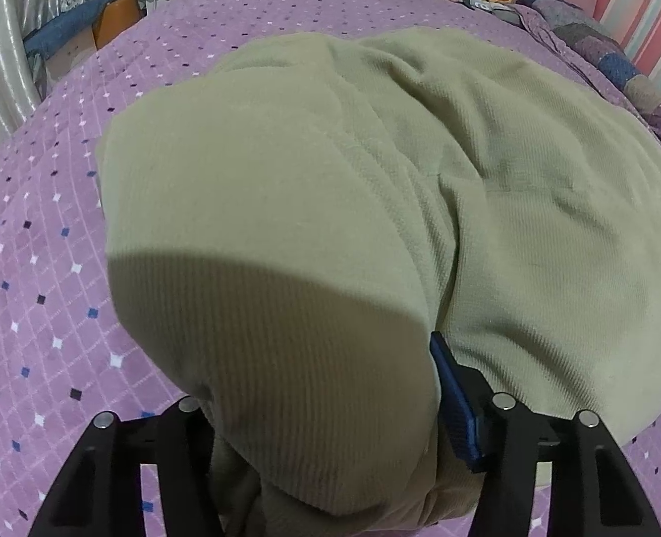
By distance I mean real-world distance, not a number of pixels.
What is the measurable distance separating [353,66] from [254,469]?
198mm

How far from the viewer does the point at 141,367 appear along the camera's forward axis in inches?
5.53

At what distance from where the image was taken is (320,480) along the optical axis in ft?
0.19

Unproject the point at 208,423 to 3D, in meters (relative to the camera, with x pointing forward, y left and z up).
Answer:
(0.073, 0.034, -0.042)

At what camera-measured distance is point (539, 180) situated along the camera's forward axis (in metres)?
0.14

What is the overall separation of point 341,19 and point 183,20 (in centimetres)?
29.3

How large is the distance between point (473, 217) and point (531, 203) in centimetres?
4.1

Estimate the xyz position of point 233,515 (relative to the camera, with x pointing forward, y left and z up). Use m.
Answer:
(0.063, 0.028, -0.068)

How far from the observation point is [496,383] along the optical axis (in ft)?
0.36

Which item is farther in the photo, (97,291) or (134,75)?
(134,75)

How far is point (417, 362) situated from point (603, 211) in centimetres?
15.1

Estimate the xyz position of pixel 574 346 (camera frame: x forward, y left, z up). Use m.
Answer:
(0.106, -0.109, -0.036)

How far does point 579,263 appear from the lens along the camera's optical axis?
0.12 metres

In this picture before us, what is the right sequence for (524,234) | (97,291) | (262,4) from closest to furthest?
(524,234)
(97,291)
(262,4)

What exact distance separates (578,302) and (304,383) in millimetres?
136

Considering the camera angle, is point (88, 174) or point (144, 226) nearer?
point (144, 226)

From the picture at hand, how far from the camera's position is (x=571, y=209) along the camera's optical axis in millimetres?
129

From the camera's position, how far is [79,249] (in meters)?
0.16

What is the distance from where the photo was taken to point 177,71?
0.939 feet

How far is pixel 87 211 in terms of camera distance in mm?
178

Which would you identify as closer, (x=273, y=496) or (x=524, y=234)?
(x=273, y=496)

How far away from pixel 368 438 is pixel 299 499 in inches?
0.96

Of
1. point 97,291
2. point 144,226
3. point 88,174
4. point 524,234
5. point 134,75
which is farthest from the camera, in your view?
point 134,75
